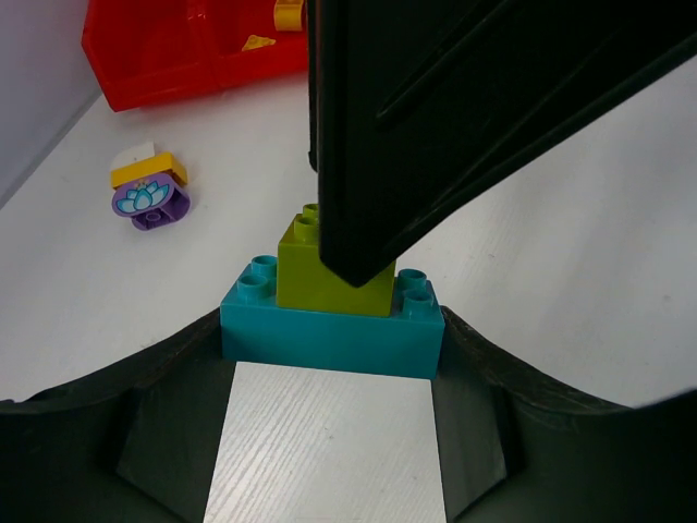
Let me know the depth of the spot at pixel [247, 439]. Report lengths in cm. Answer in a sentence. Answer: The estimated depth of the spot at pixel [247, 439] from the camera is 33.3 centimeters.
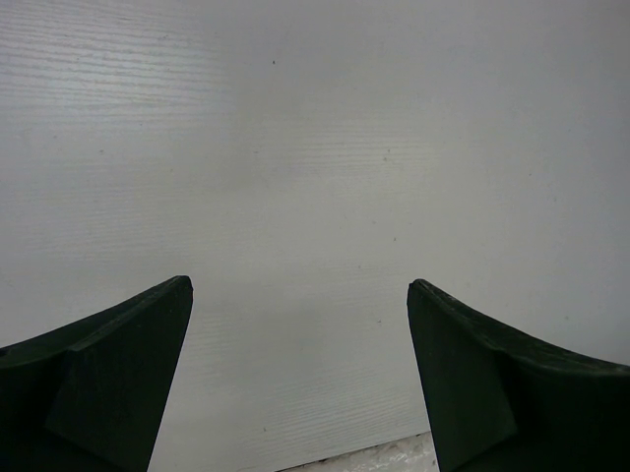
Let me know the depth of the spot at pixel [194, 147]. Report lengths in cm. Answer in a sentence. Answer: The estimated depth of the spot at pixel [194, 147] from the camera is 26.7 centimeters.
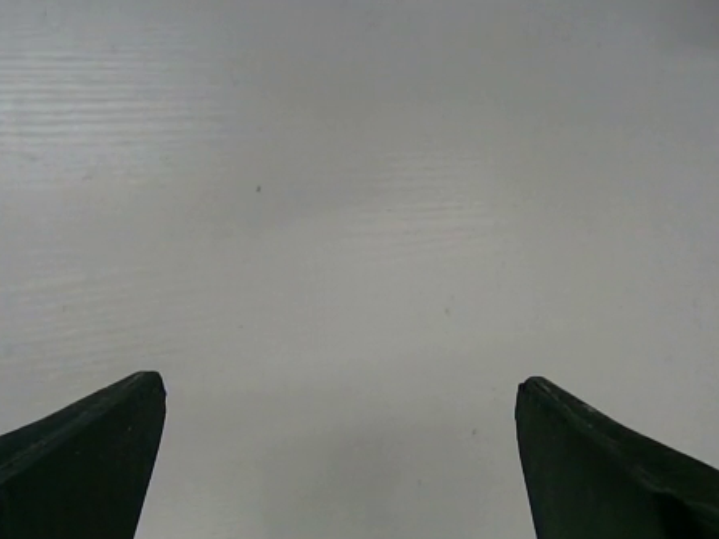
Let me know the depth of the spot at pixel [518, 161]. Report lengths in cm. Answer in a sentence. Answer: The estimated depth of the spot at pixel [518, 161] from the camera is 33.4 centimeters.
